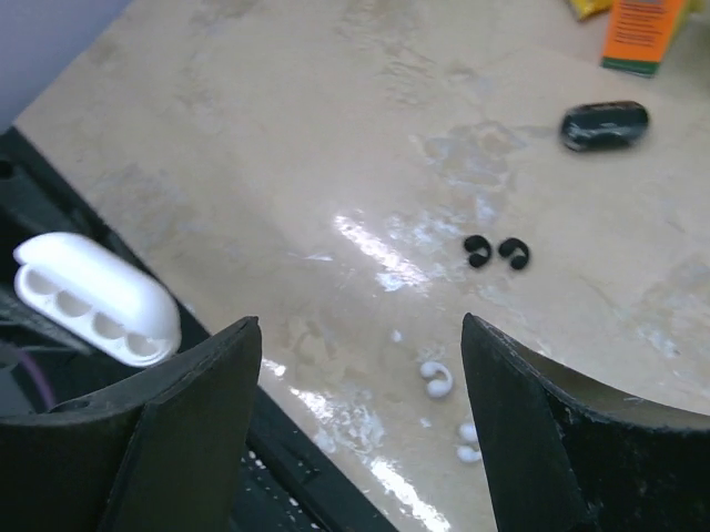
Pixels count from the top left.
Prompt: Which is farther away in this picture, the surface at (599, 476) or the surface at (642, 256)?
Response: The surface at (642, 256)

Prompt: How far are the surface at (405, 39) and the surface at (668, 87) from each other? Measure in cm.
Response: About 24.8 cm

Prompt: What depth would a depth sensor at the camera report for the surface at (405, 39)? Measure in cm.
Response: About 45.4 cm

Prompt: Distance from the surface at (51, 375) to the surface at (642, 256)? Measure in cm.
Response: About 53.5 cm

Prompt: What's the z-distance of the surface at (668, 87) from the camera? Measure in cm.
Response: About 36.9 cm

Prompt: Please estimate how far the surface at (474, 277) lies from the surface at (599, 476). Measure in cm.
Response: About 30.3 cm

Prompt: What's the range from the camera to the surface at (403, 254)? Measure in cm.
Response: About 37.9 cm

